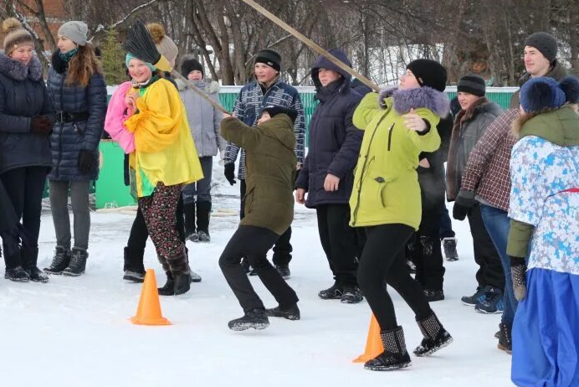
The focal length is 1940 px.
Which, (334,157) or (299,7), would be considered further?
(299,7)

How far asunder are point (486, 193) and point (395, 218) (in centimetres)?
146

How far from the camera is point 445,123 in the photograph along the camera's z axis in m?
15.5

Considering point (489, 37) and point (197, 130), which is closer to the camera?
point (197, 130)

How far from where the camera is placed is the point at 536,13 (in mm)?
63670

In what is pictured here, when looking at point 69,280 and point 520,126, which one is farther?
point 69,280

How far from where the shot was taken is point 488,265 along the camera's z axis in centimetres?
1348

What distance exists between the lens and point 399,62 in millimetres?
72409

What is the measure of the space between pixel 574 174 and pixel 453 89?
1490 inches

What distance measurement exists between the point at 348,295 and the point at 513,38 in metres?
54.5

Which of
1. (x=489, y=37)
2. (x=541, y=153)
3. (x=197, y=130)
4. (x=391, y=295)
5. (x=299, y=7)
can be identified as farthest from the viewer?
(x=489, y=37)

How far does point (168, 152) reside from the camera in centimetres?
1366

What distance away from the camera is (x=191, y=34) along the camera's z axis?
48.8 meters

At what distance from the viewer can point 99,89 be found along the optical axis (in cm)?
1462

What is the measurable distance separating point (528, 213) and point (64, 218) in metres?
6.99

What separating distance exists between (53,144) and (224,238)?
4.60 m

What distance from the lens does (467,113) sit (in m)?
14.0

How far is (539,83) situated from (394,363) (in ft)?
7.23

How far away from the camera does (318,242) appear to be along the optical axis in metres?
18.7

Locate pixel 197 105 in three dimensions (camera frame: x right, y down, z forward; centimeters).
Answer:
(-90, -86, 1894)

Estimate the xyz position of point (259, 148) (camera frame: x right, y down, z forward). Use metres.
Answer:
(-0.19, -0.28, 12.10)

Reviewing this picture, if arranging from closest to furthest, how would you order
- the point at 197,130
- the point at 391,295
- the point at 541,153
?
the point at 541,153 → the point at 391,295 → the point at 197,130

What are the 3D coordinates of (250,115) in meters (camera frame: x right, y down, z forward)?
(-0.31, -0.62, 15.43)
